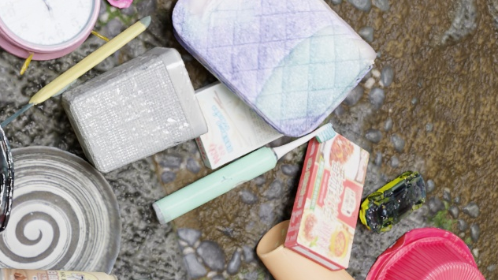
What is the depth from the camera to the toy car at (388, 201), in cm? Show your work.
Edges: (362, 224), (423, 179)
True span parallel to the image plane ≈ 9.4 cm
Apparent span = √((423 - 362)² + (224 - 179)²) = 76 px
Focal length ≈ 720 px
Distance = focal length × true span / apparent span = 720 × 9.4 / 76 = 89.1 cm
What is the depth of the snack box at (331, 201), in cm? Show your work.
Edges: (342, 135), (314, 261)
True span parallel to the image plane ≈ 14.7 cm
Apparent span = √((342 - 314)² + (261 - 135)²) = 129 px
Distance = focal length × true span / apparent span = 720 × 14.7 / 129 = 82.0 cm
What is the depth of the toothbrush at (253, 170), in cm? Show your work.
Edges: (155, 214), (331, 124)
True span parallel to the image plane ≈ 21.9 cm
Apparent span = √((331 - 155)² + (214 - 124)²) = 198 px
Distance = focal length × true span / apparent span = 720 × 21.9 / 198 = 79.6 cm
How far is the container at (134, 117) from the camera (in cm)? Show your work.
Edges: (76, 135), (192, 85)
True span parallel to the image plane ≈ 12.6 cm
Apparent span = √((192 - 76)² + (135 - 85)²) = 126 px
Distance = focal length × true span / apparent span = 720 × 12.6 / 126 = 72.0 cm
